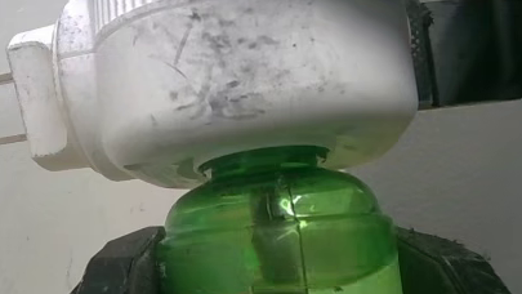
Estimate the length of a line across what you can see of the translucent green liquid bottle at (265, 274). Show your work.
True span ≈ 3.8 cm
Edge pixels: (161, 288), (397, 257)
Span in pixels = √((397 − 161)² + (288 − 257)²) = 238 px
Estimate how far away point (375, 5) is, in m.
0.068
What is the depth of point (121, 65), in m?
0.072
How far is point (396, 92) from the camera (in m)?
0.070
